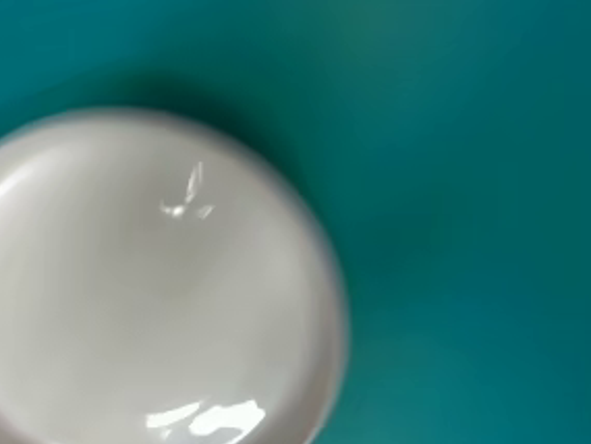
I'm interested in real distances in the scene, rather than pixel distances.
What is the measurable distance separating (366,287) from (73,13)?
0.545 ft

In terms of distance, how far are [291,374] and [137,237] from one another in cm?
8.9

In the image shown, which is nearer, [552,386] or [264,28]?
[264,28]

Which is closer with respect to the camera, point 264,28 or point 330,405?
point 264,28

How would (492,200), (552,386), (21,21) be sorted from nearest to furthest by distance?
(21,21)
(492,200)
(552,386)

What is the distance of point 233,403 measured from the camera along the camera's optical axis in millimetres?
298

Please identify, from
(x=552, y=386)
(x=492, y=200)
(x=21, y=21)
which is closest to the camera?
(x=21, y=21)

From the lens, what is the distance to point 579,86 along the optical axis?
0.282 metres

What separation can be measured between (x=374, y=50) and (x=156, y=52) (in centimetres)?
8.5

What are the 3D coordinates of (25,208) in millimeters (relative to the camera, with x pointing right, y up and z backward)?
(-114, 6, -272)

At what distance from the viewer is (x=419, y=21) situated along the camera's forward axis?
27.3 centimetres

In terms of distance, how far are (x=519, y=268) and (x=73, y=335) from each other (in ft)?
0.629

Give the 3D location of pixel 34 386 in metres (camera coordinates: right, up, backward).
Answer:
(-0.122, -0.077, -0.296)

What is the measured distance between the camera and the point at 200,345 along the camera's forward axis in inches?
11.48

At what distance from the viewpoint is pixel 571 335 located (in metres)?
0.305

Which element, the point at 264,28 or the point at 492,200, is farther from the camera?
the point at 492,200

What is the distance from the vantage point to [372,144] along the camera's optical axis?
283 mm

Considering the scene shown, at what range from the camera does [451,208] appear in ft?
0.953

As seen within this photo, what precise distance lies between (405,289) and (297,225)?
55 mm

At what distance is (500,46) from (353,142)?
0.206 ft

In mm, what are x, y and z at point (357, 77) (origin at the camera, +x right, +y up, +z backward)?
(22, 56, -277)

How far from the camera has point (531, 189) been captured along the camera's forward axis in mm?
290

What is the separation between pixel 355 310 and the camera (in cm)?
29.9
